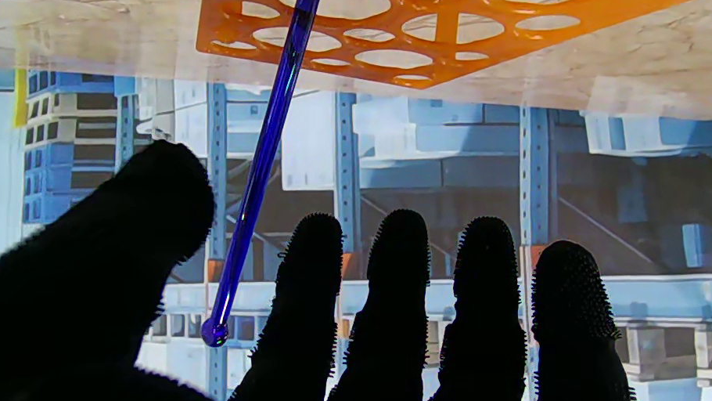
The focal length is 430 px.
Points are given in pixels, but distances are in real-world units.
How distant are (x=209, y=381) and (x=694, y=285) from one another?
1.930ft

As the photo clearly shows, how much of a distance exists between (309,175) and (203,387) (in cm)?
25.8

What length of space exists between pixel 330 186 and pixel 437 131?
14.2cm

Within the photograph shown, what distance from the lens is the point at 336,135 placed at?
0.50m

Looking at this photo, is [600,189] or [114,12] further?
[600,189]

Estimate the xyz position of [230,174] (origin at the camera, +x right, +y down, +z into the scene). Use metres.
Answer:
(-0.142, -0.030, 0.490)

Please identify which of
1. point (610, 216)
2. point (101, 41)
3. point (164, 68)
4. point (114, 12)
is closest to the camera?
point (114, 12)

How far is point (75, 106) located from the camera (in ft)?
1.60

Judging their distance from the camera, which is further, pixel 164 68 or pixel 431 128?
pixel 431 128

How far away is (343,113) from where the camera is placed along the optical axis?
0.50m

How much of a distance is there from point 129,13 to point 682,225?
2.033ft

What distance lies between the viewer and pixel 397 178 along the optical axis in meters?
0.50

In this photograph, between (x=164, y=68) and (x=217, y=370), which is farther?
(x=217, y=370)

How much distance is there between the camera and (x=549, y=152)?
51.1 centimetres

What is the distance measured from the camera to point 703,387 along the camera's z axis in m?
0.51

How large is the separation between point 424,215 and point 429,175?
0.156ft

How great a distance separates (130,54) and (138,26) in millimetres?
90

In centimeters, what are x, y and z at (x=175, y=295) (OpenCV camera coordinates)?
(-19.7, 10.4, 47.5)

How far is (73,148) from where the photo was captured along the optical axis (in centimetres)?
48.4

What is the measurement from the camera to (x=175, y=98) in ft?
1.61

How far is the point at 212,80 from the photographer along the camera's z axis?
18.72 inches

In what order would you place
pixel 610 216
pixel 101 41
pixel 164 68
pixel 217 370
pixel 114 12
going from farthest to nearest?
pixel 610 216 > pixel 217 370 > pixel 164 68 > pixel 101 41 > pixel 114 12

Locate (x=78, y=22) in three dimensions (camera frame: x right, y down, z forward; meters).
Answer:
(-0.191, -0.123, 0.300)
